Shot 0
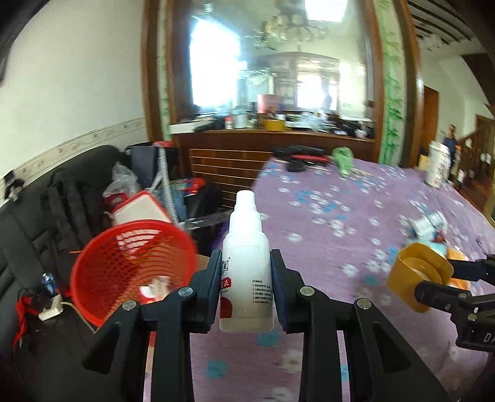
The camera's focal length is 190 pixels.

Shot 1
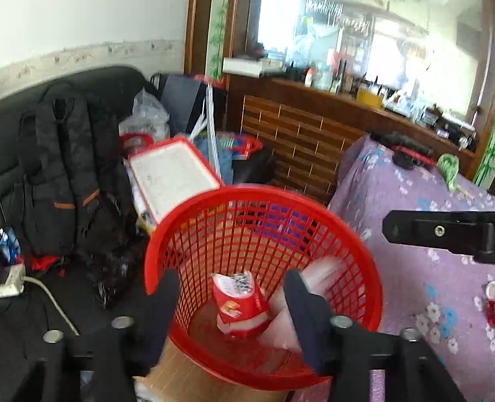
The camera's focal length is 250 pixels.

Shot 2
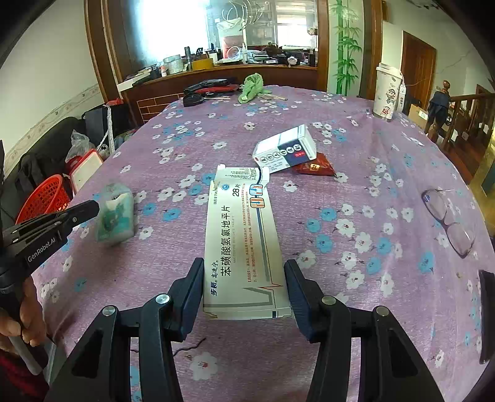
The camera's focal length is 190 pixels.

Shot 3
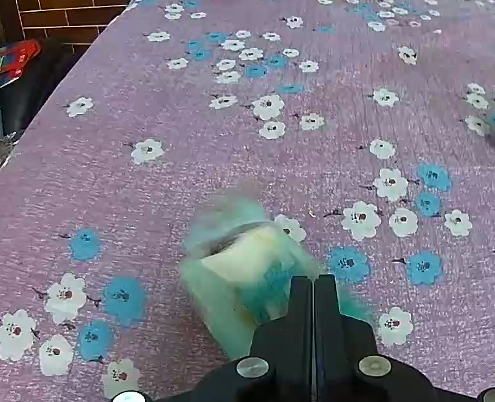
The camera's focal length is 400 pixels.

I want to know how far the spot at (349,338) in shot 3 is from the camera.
approx. 3.5 inches
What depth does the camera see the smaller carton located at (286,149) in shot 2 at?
approx. 8.6 inches
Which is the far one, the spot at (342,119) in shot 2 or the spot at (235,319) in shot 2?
the spot at (342,119) in shot 2
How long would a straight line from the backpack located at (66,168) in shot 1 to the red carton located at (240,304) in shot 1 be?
approx. 22.1 inches
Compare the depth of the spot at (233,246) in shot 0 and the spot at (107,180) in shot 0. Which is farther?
the spot at (107,180) in shot 0
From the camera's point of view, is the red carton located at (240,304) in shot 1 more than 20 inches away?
no
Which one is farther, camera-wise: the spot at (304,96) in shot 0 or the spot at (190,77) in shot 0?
the spot at (190,77) in shot 0
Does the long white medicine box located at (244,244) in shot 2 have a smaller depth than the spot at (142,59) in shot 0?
yes
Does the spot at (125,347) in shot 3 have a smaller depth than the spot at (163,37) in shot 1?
yes
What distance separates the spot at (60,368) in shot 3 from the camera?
approx. 6.2 inches
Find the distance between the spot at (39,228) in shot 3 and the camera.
approx. 8.4 inches
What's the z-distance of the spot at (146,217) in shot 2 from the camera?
approx. 8.9 inches
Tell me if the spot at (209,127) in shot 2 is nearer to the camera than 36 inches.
yes
